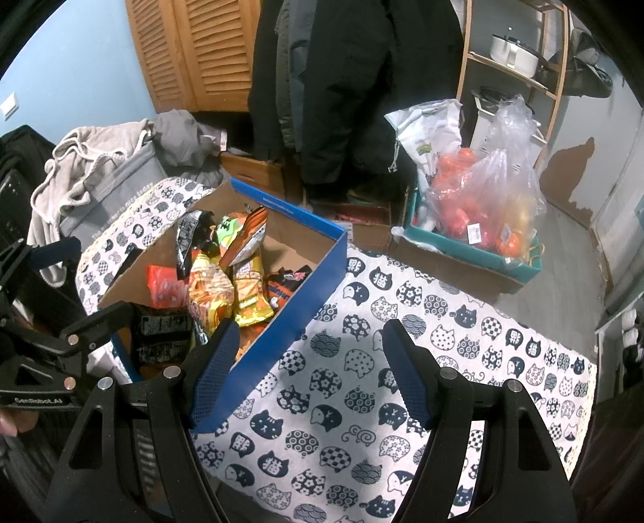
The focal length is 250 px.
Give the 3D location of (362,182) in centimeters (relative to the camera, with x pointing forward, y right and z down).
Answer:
(89.4, 18.9, -29.3)

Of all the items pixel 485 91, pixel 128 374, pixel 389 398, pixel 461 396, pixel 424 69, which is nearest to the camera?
pixel 461 396

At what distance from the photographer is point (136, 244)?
48.1 cm

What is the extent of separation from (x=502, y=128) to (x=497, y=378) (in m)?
0.428

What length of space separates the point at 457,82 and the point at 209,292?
0.737m

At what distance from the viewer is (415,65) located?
1.224ft

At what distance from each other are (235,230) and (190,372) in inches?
9.45

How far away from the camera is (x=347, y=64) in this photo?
0.376 metres

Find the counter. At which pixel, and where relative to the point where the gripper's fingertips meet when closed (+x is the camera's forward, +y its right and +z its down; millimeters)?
(360, 363), offset (183, 64, 103)

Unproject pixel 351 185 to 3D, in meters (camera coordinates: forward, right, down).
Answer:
(0.893, 0.150, -0.281)

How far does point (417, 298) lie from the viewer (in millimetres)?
354

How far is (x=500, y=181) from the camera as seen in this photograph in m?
0.349

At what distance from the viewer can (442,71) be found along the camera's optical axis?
1.313 ft

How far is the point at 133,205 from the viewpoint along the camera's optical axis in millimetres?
533

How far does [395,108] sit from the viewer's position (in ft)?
1.487

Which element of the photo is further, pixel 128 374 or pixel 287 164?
pixel 287 164

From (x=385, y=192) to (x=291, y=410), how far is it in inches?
29.35

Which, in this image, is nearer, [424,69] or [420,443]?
[420,443]
